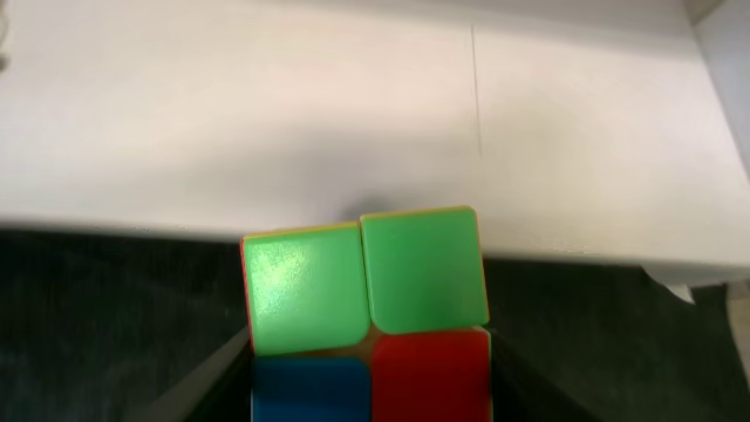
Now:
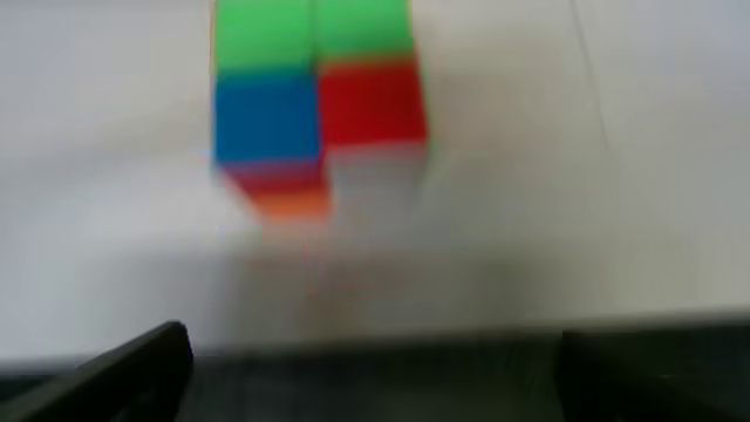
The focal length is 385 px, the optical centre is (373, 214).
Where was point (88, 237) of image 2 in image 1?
[88, 155]
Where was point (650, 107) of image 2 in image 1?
[527, 127]
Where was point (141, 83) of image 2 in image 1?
[148, 54]
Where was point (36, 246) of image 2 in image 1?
[46, 156]
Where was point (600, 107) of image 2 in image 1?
[490, 122]
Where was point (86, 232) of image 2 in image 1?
[86, 152]
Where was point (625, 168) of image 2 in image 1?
[500, 166]
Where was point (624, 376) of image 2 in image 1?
on the gripper
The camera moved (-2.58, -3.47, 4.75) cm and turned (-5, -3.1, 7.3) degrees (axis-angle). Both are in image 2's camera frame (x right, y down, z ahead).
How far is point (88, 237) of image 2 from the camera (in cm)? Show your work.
In image 1: (88, 155)
Lens distortion: small
Corrected for the turn = (88, 155) rotated by (5, 3.1, -7.3) degrees = (109, 158)
Shift in y = 158 - 237 = -79 px
Pixels from centre = 158 - 214 = -56 px
Depth = (focal length * move down - pixels from centre * move ahead) / shift = (385 * (-3.47) - (-56) * 4.75) / (-79) = (-1335.95 - (-266)) / (-79) = -1069.95 / (-79) = 13.5 cm
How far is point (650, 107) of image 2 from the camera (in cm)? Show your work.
In image 1: (527, 127)
Lens distortion: small
Corrected for the turn = (527, 127) rotated by (5, 3.1, -7.3) degrees = (541, 67)
Shift in x = 541 - 650 = -109 px
Pixels from centre = 541 - 373 = 168 px
Depth = (focal length * move right - pixels from centre * move ahead) / shift = (385 * (-2.58) - 168 * 4.75) / (-109) = (-993.3 - 798) / (-109) = -1791.3 / (-109) = 16.4 cm
